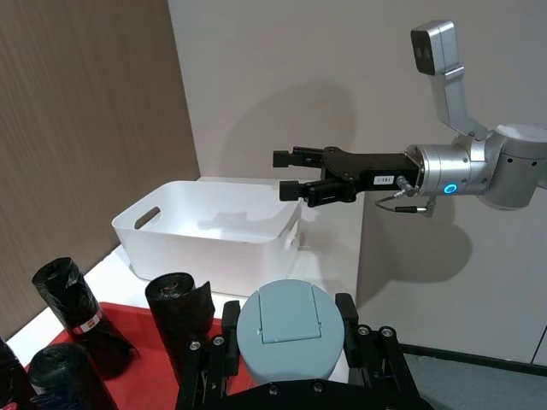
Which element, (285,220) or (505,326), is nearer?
(285,220)

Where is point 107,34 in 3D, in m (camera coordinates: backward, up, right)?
(-0.643, 0.321, -0.324)

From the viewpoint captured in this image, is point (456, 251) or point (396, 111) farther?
point (456, 251)

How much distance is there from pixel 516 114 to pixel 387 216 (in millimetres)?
391

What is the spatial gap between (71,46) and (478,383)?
1.464 metres

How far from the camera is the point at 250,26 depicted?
80.3 centimetres

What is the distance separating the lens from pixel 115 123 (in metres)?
0.683

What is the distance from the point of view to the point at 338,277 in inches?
23.04

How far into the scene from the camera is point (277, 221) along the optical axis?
698mm

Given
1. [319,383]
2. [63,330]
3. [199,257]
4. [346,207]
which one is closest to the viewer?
[319,383]

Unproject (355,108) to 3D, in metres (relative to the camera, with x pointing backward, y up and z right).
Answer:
(-0.837, 0.229, 0.199)

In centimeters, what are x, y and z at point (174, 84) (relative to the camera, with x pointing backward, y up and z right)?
(-87.4, 30.5, -26.2)

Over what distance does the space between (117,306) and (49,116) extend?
333mm

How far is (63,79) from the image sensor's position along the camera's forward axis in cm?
56.1

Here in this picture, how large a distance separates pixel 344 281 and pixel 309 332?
43.7 cm

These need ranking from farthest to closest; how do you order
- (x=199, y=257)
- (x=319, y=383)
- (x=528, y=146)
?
(x=199, y=257) > (x=528, y=146) > (x=319, y=383)

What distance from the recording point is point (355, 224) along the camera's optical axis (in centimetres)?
73.8

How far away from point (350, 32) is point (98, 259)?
728 mm

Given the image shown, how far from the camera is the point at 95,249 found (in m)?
0.652

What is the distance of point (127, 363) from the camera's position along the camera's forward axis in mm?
428

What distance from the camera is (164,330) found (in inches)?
12.87

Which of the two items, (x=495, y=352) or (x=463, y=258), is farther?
(x=495, y=352)

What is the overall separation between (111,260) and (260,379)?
0.600 m
